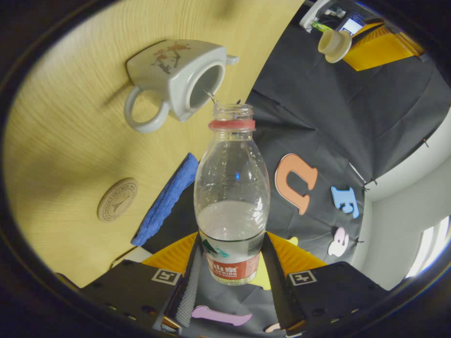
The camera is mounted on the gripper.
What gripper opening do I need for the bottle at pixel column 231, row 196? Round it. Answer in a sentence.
Width-wise, the bottle at pixel column 231, row 196 comes in at 5 cm.
